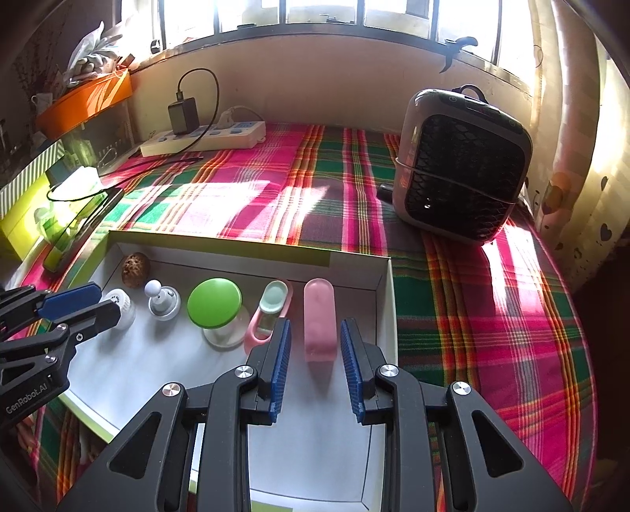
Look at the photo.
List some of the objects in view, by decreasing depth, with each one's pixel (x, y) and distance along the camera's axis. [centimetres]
- white power strip: [242, 135], 32.7 cm
- black power adapter: [183, 113], 32.1 cm
- black portable heater: [462, 162], 15.1 cm
- small white plastic pump: [164, 302], 14.0 cm
- green round knob: [215, 302], 12.8 cm
- shallow white cardboard box: [316, 456], 10.0 cm

